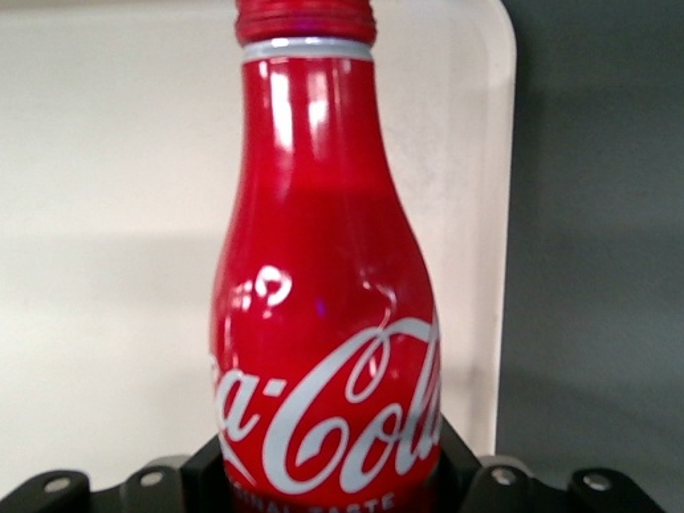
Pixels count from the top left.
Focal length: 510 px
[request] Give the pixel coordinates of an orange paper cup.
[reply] I don't see the orange paper cup anywhere in the frame.
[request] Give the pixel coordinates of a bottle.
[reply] [324, 316]
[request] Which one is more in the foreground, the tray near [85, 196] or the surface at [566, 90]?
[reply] the surface at [566, 90]
